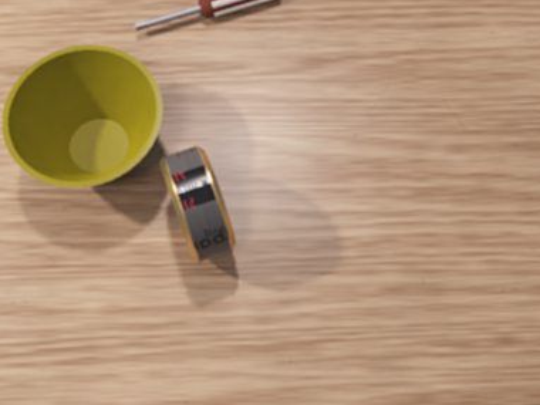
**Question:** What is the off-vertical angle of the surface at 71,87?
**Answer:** 29 deg.

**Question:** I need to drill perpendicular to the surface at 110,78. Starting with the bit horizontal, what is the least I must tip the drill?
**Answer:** 28 deg.

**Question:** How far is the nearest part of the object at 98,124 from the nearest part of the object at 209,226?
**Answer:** 12 mm.

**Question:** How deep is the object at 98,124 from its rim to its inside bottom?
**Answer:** 61 mm.

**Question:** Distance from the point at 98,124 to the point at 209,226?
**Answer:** 169 mm.

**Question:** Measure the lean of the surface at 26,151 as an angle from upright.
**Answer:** 25 deg.

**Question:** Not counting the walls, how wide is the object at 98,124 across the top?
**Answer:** 115 mm.

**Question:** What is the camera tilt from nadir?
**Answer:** 20 deg.

